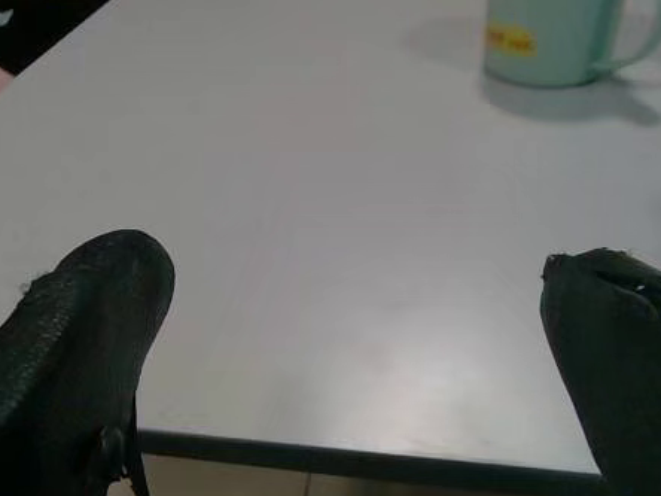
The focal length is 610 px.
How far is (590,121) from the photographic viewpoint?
1.091ft

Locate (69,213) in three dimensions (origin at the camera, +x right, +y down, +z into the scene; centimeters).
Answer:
(-13.4, -1.8, 30.8)

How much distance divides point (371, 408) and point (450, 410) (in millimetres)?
26

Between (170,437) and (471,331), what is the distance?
113mm

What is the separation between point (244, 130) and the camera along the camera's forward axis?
35.7 cm

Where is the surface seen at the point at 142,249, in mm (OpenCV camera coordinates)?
(-29, 0, 92)

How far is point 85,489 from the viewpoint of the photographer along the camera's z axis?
0.229 ft

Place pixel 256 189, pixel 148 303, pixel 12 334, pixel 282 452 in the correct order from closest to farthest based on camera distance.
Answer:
pixel 12 334 → pixel 148 303 → pixel 282 452 → pixel 256 189

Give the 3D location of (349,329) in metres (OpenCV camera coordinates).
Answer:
(0.007, 0.031, 0.235)

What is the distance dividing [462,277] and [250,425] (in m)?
0.103

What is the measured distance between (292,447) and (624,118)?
0.254 m

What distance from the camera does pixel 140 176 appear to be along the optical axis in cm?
32.8

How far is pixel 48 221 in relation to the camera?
0.305 meters

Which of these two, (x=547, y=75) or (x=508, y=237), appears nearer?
(x=508, y=237)

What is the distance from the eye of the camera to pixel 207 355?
0.230 meters

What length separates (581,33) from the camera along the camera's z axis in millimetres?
342

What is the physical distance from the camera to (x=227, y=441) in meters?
0.204

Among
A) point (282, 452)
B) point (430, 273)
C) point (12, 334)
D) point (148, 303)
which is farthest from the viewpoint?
point (430, 273)

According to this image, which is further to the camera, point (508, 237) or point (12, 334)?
point (508, 237)

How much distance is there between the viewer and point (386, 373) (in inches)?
8.62

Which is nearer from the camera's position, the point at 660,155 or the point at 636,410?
the point at 636,410

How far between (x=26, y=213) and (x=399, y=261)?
0.643 feet

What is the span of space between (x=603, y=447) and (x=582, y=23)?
31.2cm
